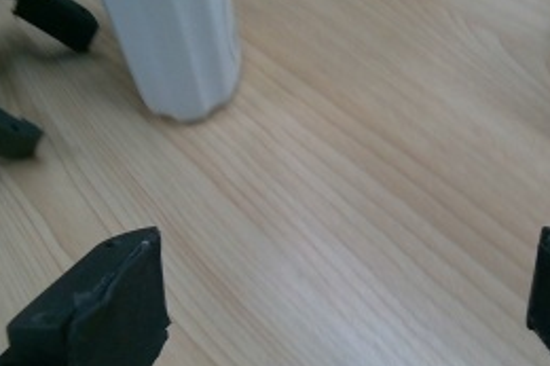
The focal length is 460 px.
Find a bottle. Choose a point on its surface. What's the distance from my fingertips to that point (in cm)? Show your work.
Where the fingertips would meet: pixel (342, 250), depth: about 11.2 cm
Bottle: pixel (168, 7), depth: about 18.1 cm
Ahead = object depth - fingertip depth = 18.1 - 11.2 = 6.9 cm
Right of the fingertips: about -6.3 cm
Down from the fingertips: about -9.2 cm
Straight-line distance = sqrt(ahead^2 + right^2 + down^2) = sqrt(6.9^2 + (-6.3)^2 + (-9.2)^2) = 13.1 cm
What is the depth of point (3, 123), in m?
0.200
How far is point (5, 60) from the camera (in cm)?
26.4
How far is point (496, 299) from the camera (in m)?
0.170
